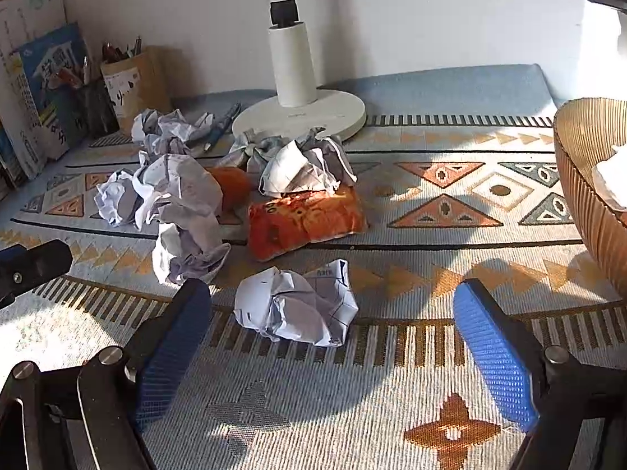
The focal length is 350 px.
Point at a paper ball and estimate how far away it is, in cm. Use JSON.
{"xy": [298, 302], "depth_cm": 16.0}
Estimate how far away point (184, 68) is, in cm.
49.0
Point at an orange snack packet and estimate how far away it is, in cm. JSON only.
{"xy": [307, 224], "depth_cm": 23.4}
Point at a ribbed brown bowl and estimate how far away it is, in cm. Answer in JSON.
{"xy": [607, 241], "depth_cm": 12.0}
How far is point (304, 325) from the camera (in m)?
0.155
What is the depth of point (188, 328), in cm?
8.8
